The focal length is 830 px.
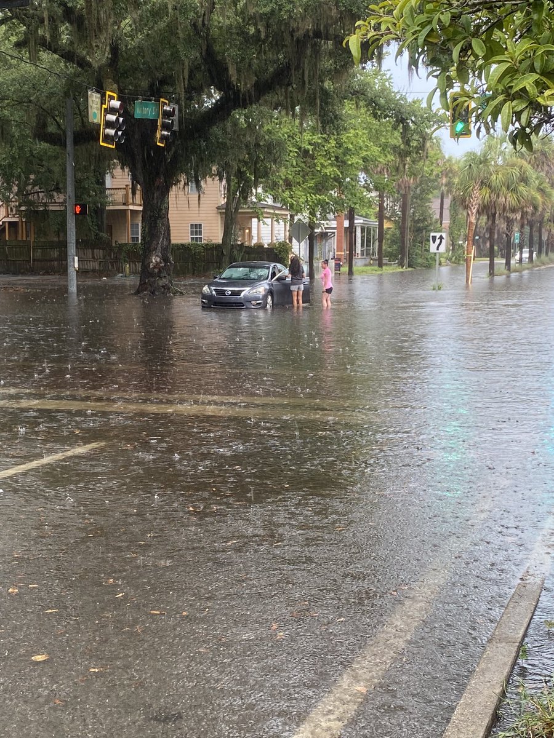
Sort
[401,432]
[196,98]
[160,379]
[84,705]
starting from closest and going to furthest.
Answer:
[84,705] → [401,432] → [160,379] → [196,98]

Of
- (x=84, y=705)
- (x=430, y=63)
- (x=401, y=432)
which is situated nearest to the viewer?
(x=84, y=705)

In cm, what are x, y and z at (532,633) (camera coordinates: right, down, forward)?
(121, 125, 392)

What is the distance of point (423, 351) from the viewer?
564 inches

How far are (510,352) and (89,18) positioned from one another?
13.7 m

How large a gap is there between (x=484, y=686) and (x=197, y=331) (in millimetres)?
14790

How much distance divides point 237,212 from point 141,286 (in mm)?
14973

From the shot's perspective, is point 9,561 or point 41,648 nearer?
point 41,648

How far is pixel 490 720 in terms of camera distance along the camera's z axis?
3107mm

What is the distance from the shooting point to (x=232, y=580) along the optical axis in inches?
179

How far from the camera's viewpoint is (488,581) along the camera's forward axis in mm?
4531

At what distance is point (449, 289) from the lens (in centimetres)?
3584

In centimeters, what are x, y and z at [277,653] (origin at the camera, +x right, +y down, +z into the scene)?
(0, 127, 370)

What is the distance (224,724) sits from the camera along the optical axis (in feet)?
10.3

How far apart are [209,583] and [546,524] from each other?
234 centimetres

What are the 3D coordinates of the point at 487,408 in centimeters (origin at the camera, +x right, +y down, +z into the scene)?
(235, 44, 923)

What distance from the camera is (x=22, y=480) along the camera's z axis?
21.4ft

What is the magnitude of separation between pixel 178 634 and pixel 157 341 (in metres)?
12.2

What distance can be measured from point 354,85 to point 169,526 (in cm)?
2763

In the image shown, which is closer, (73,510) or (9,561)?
(9,561)

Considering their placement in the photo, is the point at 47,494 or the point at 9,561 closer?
the point at 9,561

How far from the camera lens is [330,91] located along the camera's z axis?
88.9 feet

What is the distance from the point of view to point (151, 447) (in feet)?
25.3
